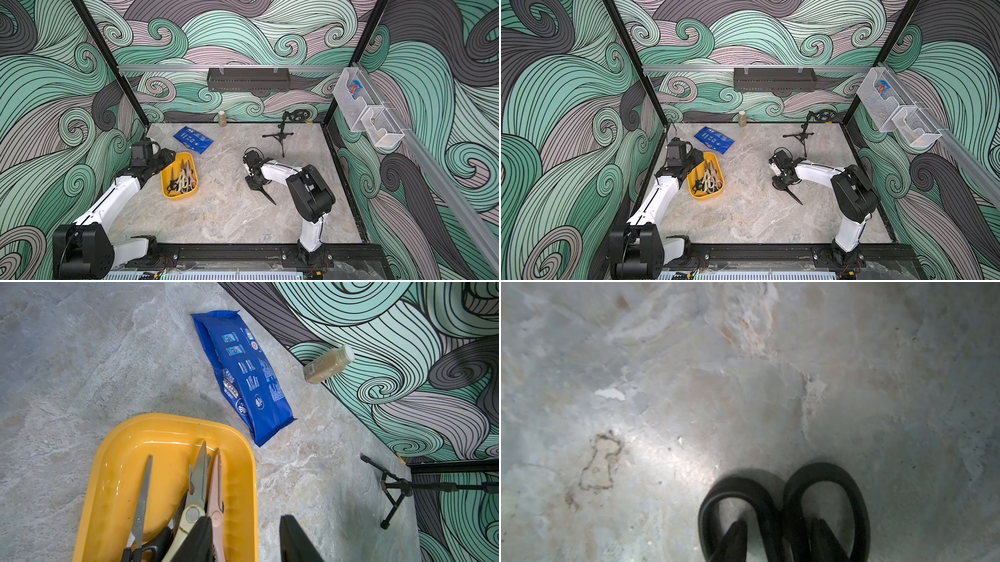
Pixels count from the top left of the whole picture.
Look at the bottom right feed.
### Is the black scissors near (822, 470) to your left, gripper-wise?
No.

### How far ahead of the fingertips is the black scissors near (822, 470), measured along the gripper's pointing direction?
Estimated 0.6 centimetres.

